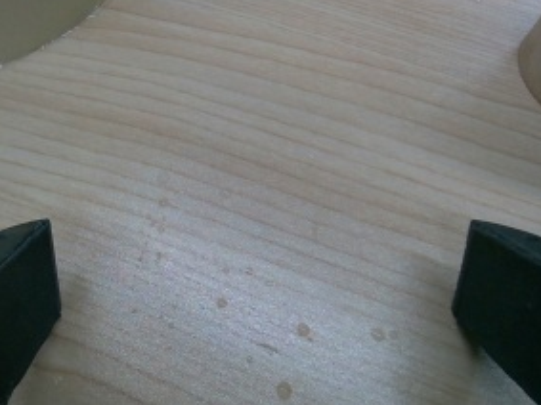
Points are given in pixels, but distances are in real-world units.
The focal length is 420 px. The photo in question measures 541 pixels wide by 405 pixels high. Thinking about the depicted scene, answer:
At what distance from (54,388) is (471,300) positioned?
8.9 centimetres

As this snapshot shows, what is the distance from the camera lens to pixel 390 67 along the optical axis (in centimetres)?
13.8

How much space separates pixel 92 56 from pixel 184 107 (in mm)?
38

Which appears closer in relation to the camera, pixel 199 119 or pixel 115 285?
pixel 115 285

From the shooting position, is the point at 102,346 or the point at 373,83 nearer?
the point at 102,346

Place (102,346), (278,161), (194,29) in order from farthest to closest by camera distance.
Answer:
(194,29) → (278,161) → (102,346)

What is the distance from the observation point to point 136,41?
134 mm

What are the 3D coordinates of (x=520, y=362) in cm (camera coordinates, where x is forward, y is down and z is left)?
(7.6, 2.7, -4.2)

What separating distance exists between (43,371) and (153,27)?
0.110 m

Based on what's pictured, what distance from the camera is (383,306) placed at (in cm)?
10.2

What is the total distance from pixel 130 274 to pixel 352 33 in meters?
0.107

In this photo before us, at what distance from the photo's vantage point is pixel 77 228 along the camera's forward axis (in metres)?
0.102

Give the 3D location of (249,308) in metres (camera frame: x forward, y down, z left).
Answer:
(0.098, 0.025, 0.005)

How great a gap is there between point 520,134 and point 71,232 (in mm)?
129

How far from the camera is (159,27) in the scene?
138 mm

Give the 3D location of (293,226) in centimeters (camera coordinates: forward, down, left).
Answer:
(10.9, 0.6, -0.6)

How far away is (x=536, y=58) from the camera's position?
0.135 m

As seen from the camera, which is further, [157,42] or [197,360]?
[157,42]

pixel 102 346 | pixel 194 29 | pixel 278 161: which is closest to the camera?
pixel 102 346

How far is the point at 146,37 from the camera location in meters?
0.135

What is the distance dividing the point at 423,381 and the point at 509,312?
2.8 centimetres

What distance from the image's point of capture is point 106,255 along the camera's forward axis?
0.327 ft

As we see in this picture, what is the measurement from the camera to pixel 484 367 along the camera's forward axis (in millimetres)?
98
